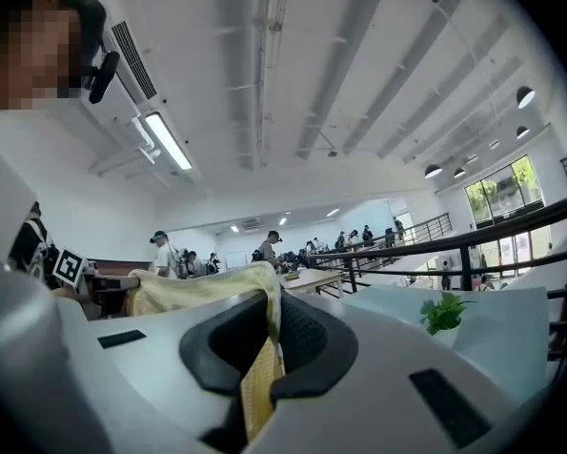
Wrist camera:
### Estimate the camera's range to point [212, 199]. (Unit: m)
3.160 m

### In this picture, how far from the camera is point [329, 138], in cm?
326.2 cm

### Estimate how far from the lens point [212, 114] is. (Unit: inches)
71.1 in

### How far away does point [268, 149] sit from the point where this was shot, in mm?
2860 mm

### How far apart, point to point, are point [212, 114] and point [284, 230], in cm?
466.9 cm

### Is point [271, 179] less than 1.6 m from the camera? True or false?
false

